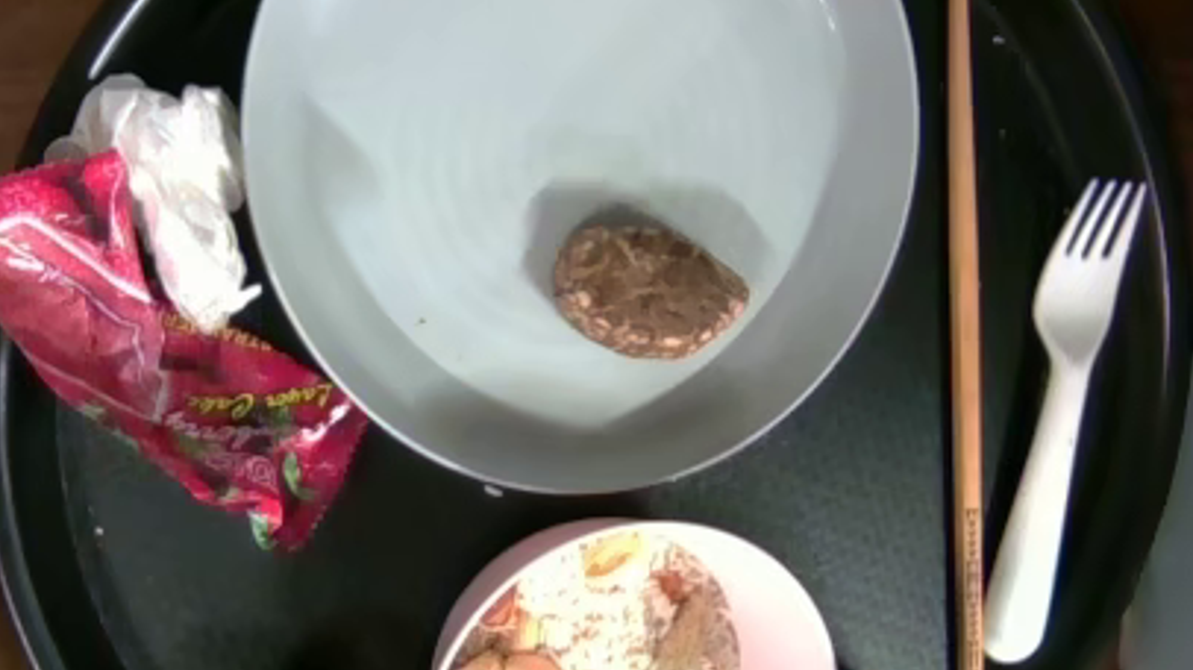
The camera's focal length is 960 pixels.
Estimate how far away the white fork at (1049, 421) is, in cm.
31.3
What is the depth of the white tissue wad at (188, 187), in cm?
20.8
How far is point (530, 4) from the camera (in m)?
0.257
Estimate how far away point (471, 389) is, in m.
0.275
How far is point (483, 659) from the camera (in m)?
0.270
